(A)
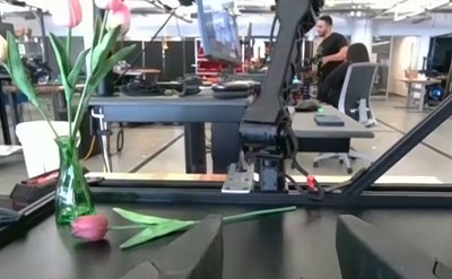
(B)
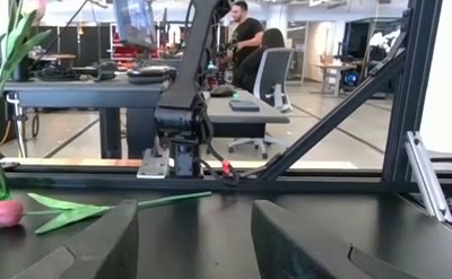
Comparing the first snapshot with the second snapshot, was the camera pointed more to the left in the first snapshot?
yes
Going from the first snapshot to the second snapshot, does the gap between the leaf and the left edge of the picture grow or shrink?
shrink
